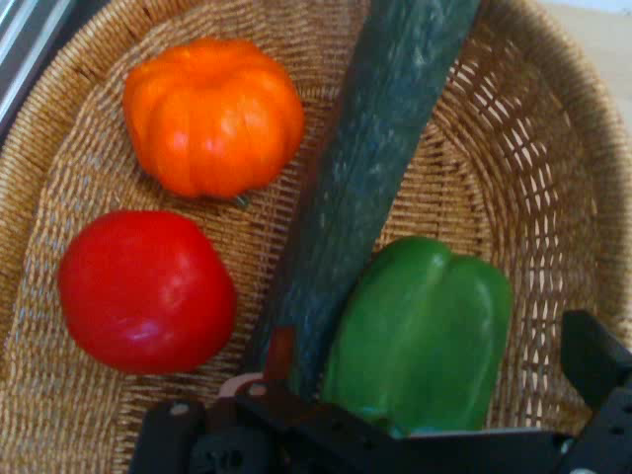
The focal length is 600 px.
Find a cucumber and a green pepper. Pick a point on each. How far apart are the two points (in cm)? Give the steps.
Cucumber: at (365, 188), depth ≈ 23.8 cm
Green pepper: at (421, 330), depth ≈ 22.6 cm
Offset in the image plane ≈ 5.8 cm
Depth offset = 23.8 - 22.6 = 1.2 cm
Straight-line distance = √(offset in the image plane² + depth offset²) = √(5.8² + 1.2²) = 5.9 cm
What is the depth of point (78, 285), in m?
0.242
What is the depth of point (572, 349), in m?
0.165
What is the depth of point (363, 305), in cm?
23.5
